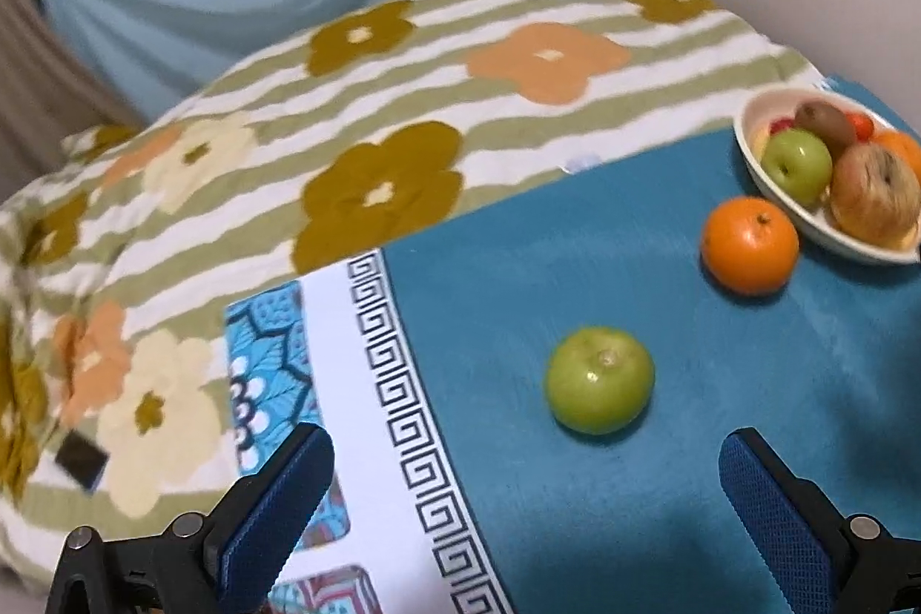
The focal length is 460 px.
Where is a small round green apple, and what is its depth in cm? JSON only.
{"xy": [600, 380], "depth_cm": 19.4}
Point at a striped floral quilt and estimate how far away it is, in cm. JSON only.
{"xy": [383, 139], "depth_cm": 64.6}
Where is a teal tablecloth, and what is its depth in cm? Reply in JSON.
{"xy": [680, 511], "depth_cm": 20.0}
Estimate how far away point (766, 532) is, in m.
0.079
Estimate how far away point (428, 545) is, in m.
0.199
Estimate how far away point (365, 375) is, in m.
0.252
